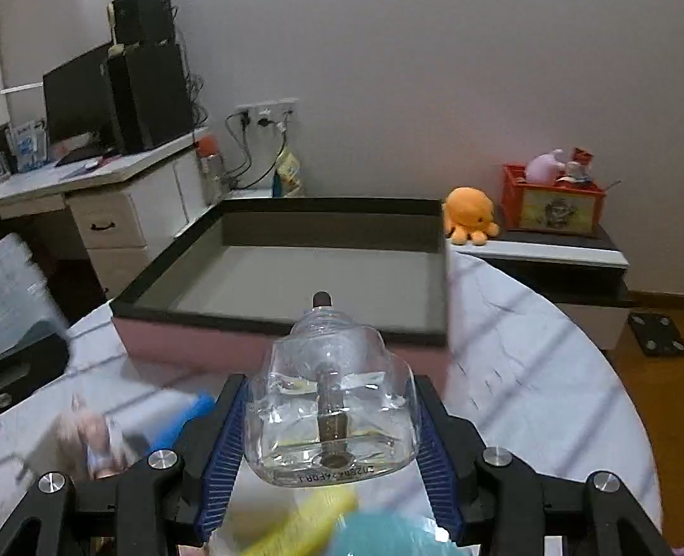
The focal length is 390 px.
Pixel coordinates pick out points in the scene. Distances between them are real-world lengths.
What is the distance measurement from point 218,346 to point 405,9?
1.212 meters

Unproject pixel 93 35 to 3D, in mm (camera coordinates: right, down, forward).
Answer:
(-1089, -1098, 1229)

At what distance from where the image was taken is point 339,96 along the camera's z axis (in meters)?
1.225

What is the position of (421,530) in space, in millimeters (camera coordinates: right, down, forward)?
(38, 114, 148)

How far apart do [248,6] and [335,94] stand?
457 millimetres

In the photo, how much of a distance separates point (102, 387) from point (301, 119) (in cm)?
121.1

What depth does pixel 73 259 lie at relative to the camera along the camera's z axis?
2.036m

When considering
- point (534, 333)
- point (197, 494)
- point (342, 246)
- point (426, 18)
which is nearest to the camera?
point (197, 494)

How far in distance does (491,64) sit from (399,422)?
4.226 ft

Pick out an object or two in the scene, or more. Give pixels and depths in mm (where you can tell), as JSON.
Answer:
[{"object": "yellow tube", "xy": [278, 550], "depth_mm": 159}, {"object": "doll", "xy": [88, 436], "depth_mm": 194}, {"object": "blue tube", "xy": [183, 417]}, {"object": "clear glass bottle", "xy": [331, 411]}, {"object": "red crate", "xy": [553, 202], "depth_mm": 1048}]

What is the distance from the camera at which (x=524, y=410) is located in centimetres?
23.3

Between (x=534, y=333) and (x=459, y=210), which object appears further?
(x=459, y=210)

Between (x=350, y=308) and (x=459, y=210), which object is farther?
(x=459, y=210)

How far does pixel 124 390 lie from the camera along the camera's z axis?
274 millimetres

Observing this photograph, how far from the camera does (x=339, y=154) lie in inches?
52.64

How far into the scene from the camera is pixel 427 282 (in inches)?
14.72

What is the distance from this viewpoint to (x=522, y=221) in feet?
3.628

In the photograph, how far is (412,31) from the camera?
3.467 ft
